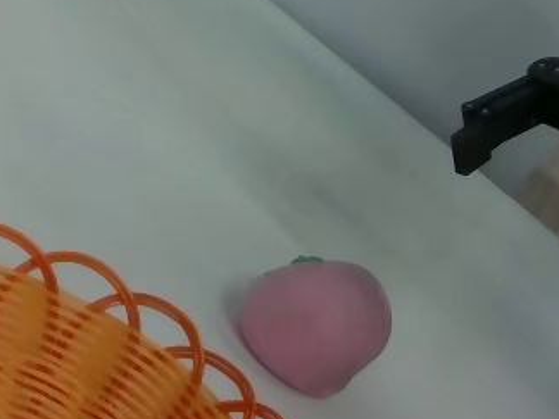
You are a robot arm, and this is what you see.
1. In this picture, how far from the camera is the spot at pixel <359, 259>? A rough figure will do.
The depth is 58 cm.
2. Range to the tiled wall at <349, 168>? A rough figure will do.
The camera can't see the tiled wall from here.
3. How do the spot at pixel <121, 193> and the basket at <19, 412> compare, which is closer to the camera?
Going with the basket at <19, 412>.
